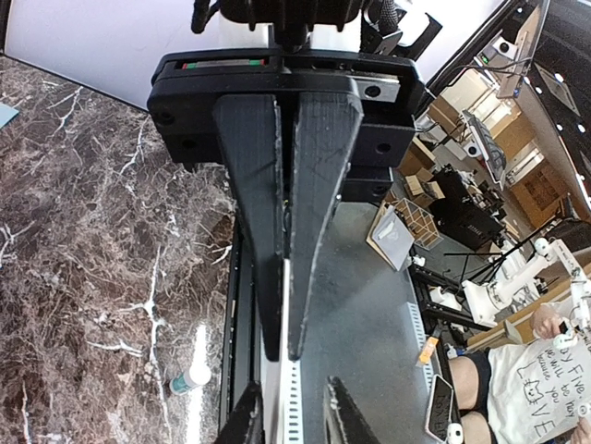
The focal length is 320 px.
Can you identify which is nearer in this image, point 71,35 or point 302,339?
point 302,339

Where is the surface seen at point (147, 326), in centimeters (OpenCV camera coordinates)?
(-18.1, 13.3, 36.7)

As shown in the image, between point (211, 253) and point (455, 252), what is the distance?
341.9 cm

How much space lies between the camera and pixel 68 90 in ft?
1.695

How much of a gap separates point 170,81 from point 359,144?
0.250 ft

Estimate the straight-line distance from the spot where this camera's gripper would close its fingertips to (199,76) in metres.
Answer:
0.109

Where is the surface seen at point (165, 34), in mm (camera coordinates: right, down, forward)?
(-254, -391, 545)

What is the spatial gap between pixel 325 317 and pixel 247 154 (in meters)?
0.502

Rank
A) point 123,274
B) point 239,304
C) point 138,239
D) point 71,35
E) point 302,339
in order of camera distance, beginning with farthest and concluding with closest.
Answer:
point 71,35 → point 239,304 → point 138,239 → point 123,274 → point 302,339

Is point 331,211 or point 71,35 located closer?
point 331,211

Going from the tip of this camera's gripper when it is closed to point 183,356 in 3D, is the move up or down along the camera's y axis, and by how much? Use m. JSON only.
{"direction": "down", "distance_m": 0.118}

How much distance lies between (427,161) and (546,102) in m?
3.232

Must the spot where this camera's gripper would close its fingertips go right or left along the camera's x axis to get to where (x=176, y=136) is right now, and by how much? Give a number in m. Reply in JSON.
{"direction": "left", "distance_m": 0.047}

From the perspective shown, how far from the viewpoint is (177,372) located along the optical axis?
35.3 centimetres

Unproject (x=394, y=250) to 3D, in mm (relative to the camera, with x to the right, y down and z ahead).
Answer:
(287, 72, 818)

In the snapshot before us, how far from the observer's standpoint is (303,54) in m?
0.107

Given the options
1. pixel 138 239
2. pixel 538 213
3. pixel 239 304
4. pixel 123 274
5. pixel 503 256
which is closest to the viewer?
pixel 123 274

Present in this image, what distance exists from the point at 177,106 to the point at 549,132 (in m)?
6.256

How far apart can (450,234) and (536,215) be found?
2.415m

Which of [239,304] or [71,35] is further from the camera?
[71,35]

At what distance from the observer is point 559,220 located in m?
2.181

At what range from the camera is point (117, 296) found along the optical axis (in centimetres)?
36.7

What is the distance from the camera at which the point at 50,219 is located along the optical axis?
36.3cm

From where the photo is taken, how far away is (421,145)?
11.837ft

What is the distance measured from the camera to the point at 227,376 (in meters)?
0.385

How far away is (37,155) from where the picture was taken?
0.398 metres

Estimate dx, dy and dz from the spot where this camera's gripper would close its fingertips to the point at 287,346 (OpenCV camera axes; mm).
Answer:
(-3, -20, -9)
